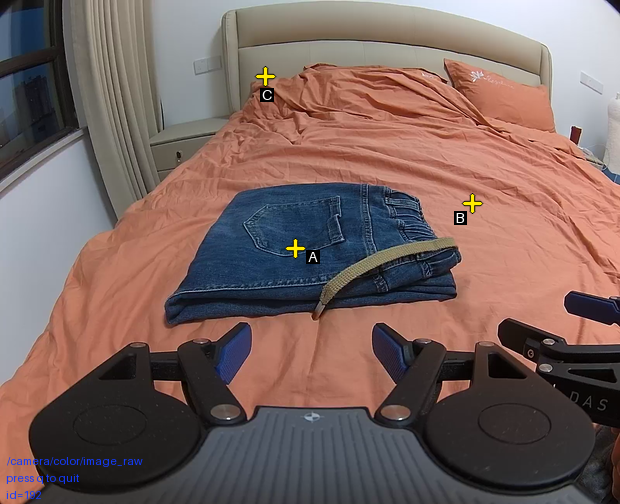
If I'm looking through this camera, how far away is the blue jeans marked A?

roughly 35.7 cm

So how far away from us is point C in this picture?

roughly 127.6 cm

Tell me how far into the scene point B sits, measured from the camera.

roughly 50.1 cm

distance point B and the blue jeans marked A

roughly 38.3 cm

